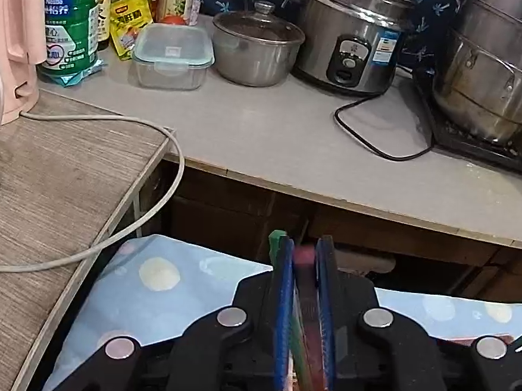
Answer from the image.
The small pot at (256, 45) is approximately 173 millimetres in width.
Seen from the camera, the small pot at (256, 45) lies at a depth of 657 millimetres.
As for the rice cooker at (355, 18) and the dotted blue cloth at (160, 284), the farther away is the rice cooker.
